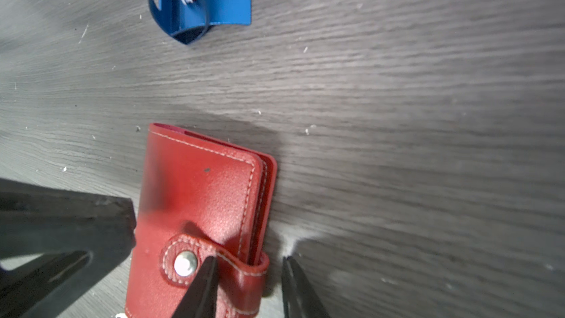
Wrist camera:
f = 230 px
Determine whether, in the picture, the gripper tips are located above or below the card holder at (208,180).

Below.

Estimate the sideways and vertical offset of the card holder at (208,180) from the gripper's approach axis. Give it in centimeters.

Left by 1.8 centimeters / up by 2.9 centimeters.

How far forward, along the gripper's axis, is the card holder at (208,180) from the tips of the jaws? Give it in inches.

0.7 inches.

